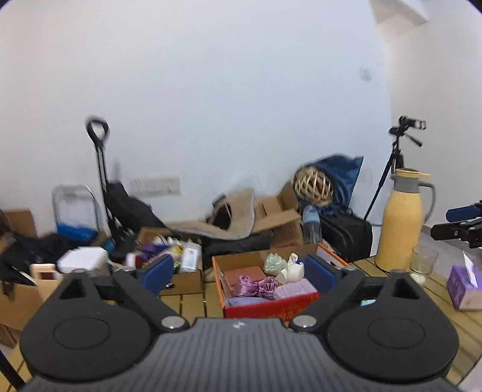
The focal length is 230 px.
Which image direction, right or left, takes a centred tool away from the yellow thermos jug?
left

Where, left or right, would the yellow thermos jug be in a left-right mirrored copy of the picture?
left

